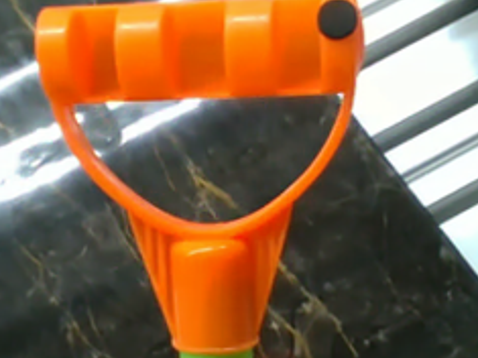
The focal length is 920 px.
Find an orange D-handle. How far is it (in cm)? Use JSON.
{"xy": [234, 47], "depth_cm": 14.1}
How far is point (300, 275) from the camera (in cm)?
38.2
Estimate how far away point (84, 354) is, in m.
0.374
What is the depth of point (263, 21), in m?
0.139
